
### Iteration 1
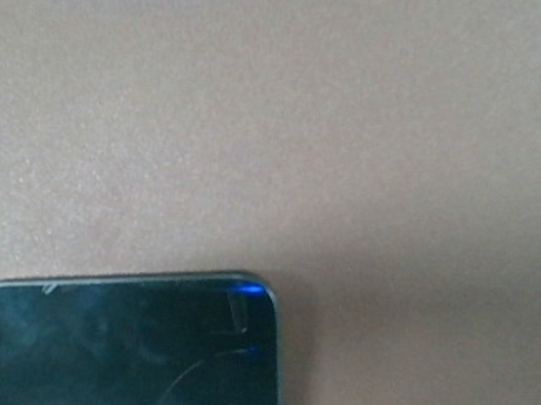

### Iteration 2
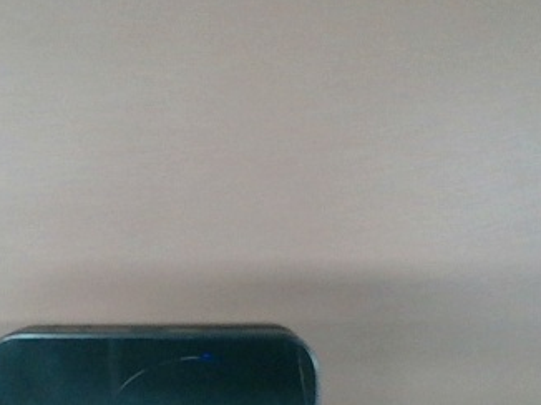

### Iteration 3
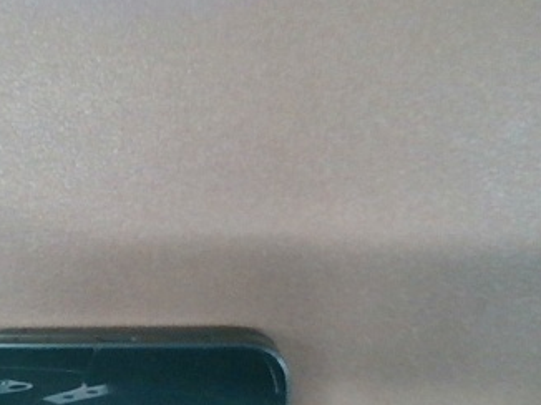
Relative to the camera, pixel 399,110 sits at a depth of 6.0 inches.
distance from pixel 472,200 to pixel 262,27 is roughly 2.4 inches
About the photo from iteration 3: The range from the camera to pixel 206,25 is 5.8 inches.
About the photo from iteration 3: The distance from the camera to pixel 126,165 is 5.7 inches.
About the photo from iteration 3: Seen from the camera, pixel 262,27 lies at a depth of 5.9 inches.
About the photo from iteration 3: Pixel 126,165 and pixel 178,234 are 0.8 inches apart.
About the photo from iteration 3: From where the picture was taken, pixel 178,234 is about 5.7 inches away.
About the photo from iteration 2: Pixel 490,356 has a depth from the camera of 8.8 inches.
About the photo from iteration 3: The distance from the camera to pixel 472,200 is 6.0 inches.
